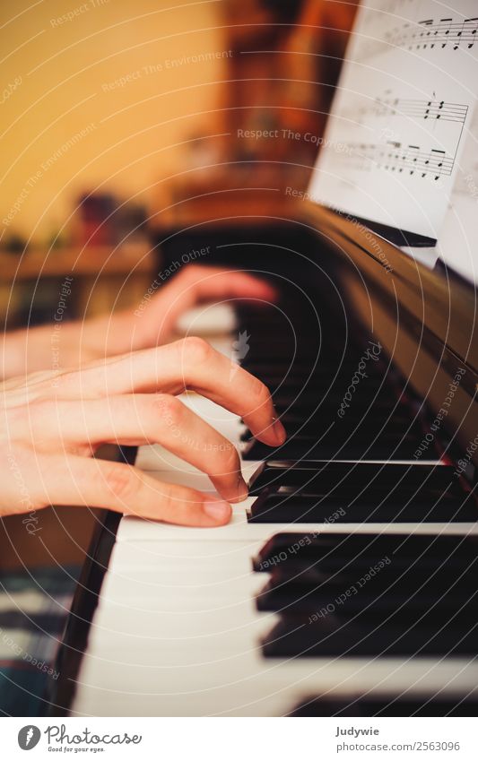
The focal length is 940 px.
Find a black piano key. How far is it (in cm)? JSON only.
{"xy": [360, 508], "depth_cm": 35.5}
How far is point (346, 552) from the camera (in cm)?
34.3
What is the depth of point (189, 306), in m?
0.469
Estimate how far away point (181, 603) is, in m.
0.334
